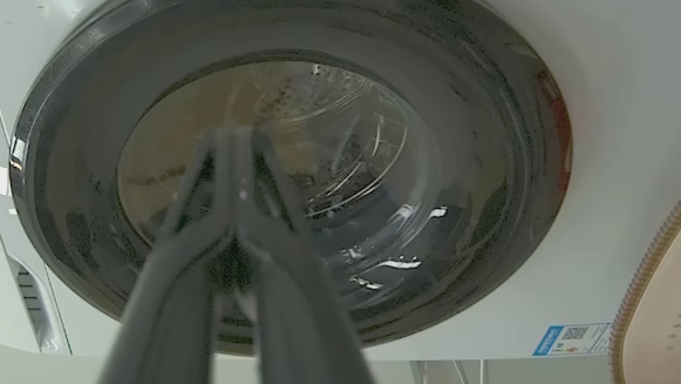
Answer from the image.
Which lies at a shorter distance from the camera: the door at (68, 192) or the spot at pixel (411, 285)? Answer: door at (68, 192)
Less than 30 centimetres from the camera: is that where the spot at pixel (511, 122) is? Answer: no
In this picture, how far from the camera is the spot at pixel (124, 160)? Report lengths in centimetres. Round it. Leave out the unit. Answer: 49
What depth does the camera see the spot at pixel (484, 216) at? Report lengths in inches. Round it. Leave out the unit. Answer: 22
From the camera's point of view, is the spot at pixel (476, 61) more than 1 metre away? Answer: no
